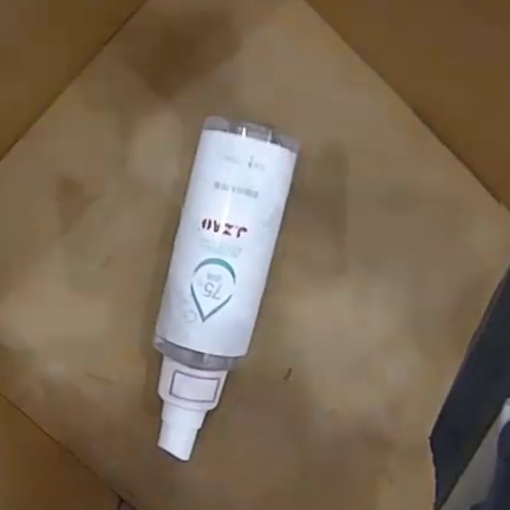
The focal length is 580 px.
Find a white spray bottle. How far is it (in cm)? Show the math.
Position in the image: (226, 239)
Opposite edges: (173, 457), (253, 124)
Apparent span = √((253 - 173)² + (457 - 124)²) = 342 px
True span ≈ 13.7 cm
Distance = focal length × true span / apparent span = 580 × 13.7 / 342 = 23.2 cm
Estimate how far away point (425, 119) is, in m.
0.248
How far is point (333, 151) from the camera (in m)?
0.255
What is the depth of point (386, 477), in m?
0.270
